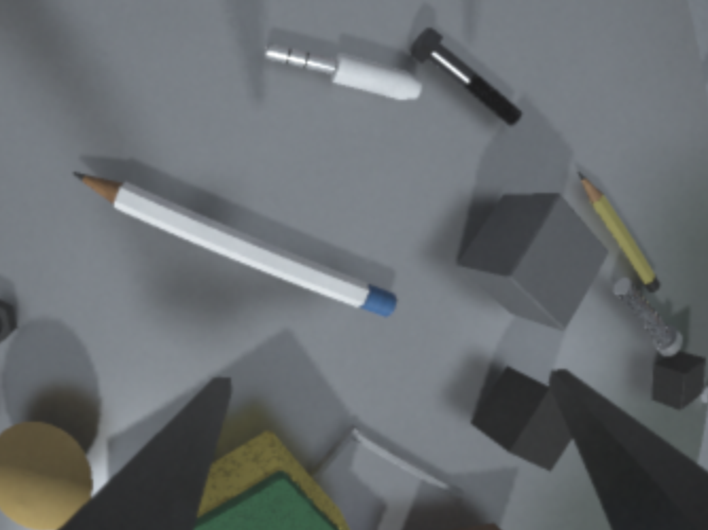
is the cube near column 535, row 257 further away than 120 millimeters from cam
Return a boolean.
true
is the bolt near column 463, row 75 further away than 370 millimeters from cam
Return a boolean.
false
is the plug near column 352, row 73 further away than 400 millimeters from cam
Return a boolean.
false
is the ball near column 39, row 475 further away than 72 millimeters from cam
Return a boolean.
true
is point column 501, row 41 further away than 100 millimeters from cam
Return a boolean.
true
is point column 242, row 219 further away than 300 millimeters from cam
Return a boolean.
false
